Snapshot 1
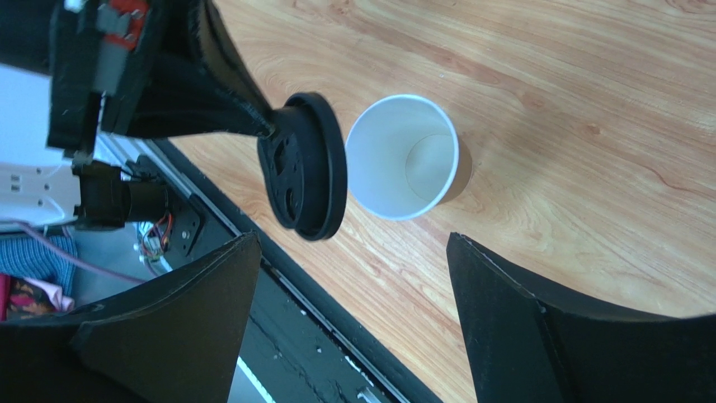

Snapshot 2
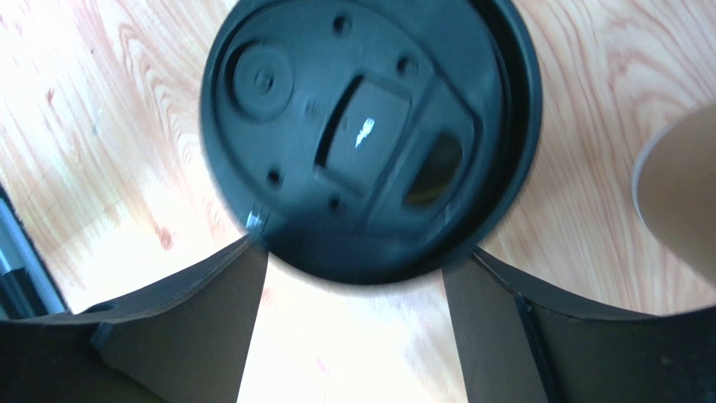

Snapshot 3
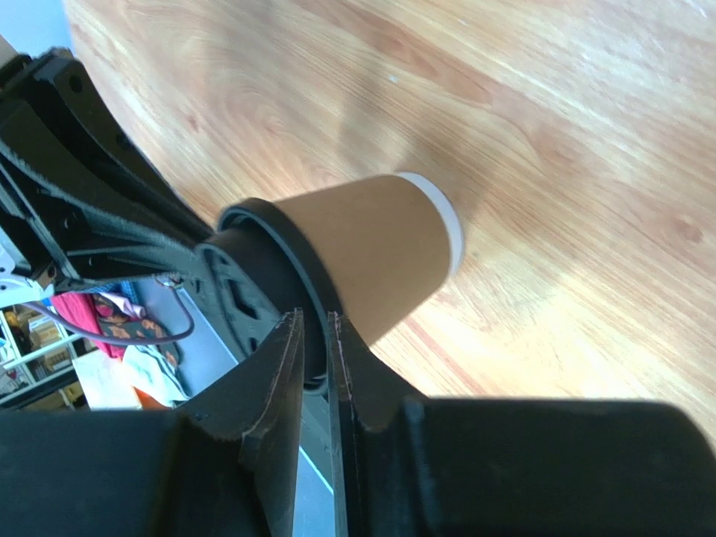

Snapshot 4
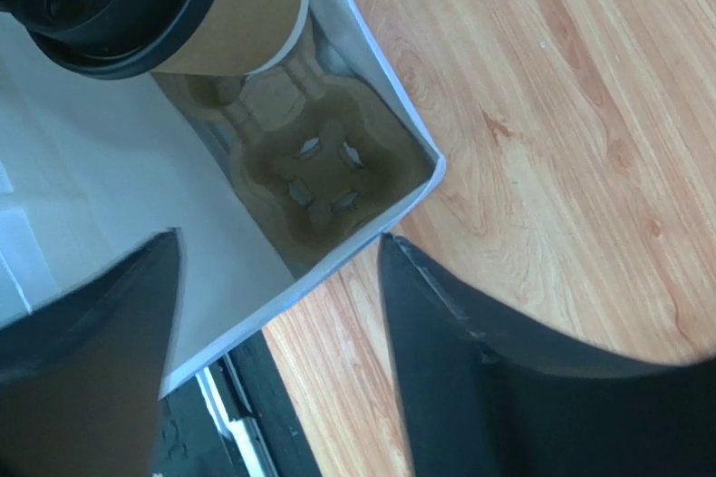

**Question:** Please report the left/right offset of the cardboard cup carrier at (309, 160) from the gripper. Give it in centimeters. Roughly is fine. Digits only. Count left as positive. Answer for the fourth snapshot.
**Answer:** -2

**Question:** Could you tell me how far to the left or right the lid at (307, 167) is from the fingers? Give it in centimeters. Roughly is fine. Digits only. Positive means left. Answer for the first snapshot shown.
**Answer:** 2

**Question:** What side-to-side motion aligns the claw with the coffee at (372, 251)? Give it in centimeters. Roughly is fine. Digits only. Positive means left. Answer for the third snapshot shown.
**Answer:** -2

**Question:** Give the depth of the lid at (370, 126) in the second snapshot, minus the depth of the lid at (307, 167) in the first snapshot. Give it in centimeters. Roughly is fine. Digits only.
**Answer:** -11

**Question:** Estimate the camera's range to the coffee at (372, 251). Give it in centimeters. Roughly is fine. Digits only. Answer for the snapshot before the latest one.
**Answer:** 19

